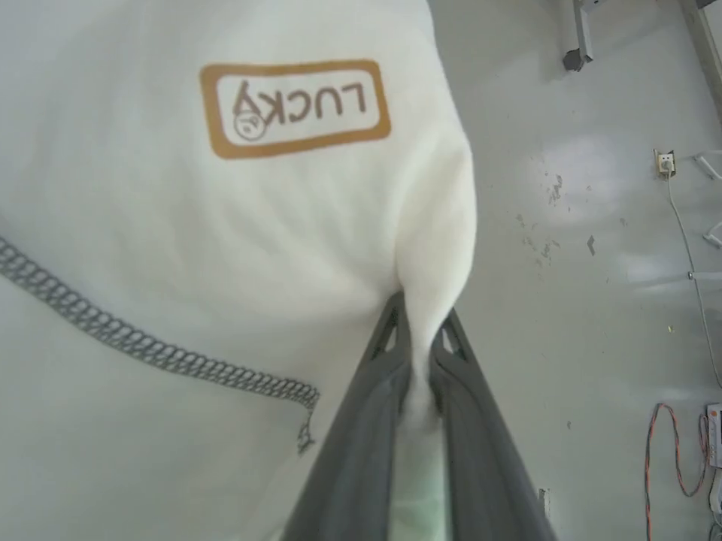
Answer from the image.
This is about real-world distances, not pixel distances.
The vector from the spot at (x=649, y=149) to the spot at (x=658, y=104) has a length of 29.5 centimetres.
The camera is separated from the spot at (x=658, y=104) by 138.4 centimetres.
The distance from the camera to the spot at (x=521, y=409) is 74.8 centimetres.
Between the spot at (x=481, y=255) and the spot at (x=622, y=40), the more distant from the lens is the spot at (x=622, y=40).
From where the picture was taken, the spot at (x=582, y=20) is about 97.2 centimetres away.
